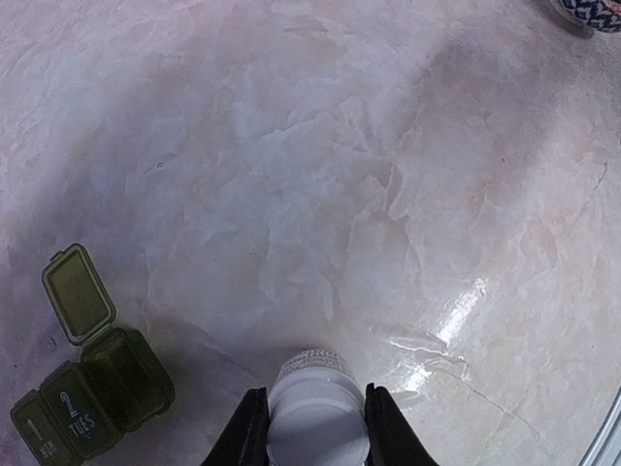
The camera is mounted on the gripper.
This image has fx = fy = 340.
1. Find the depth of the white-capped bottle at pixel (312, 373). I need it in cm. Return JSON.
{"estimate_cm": 9.7}
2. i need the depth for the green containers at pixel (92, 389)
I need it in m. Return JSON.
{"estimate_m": 0.113}
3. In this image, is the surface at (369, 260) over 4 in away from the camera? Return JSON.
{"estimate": true}
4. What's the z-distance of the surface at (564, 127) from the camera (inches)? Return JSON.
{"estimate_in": 7.2}
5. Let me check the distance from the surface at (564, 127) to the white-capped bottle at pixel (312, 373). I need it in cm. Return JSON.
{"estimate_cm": 22.5}
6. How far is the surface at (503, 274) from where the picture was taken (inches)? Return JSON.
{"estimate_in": 6.3}
